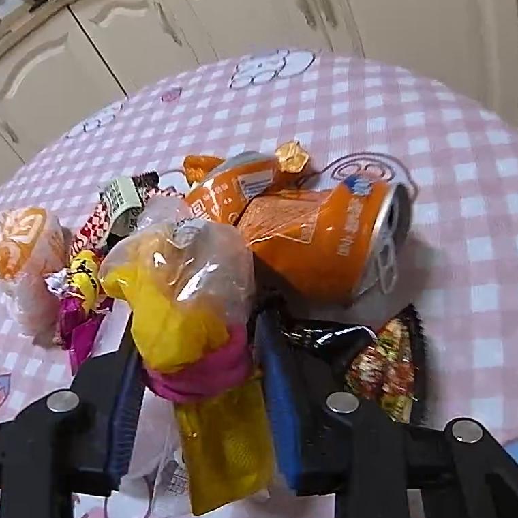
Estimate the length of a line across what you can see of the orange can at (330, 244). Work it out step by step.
True size ≈ 3.9 cm
Edge pixels: (319, 192), (342, 302)
Size in the image = √((342 − 319)² + (302 − 192)²) = 112 px
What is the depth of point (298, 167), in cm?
22.5
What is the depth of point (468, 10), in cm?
55.7
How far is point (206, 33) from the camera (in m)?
0.983
